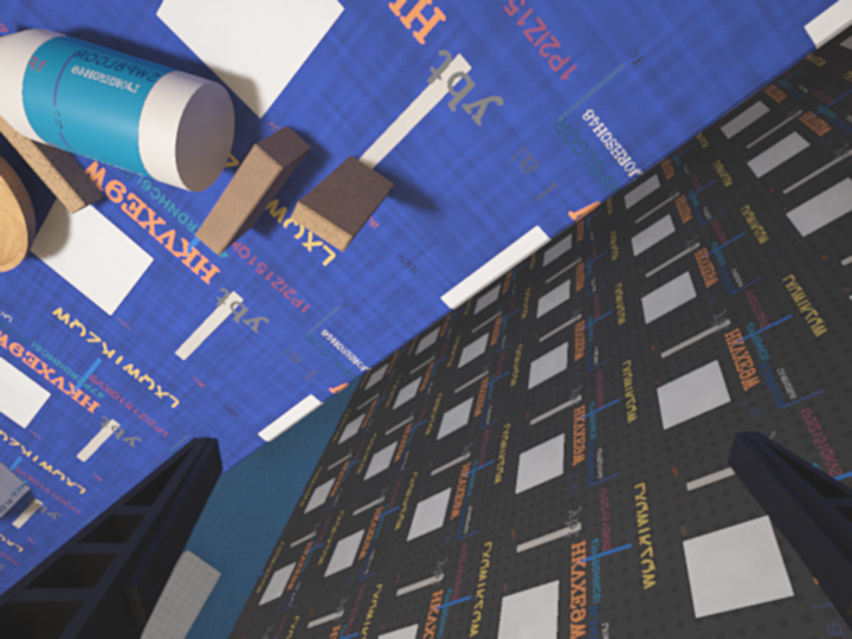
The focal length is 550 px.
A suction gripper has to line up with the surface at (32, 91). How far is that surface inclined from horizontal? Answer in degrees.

17

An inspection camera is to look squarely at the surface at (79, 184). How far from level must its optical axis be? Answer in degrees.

0

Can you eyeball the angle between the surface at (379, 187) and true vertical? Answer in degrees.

0

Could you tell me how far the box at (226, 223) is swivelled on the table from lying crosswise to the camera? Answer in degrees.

49

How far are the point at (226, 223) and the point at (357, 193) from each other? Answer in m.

0.064

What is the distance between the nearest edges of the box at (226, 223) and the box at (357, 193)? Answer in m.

0.017

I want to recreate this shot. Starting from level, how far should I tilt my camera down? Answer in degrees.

54

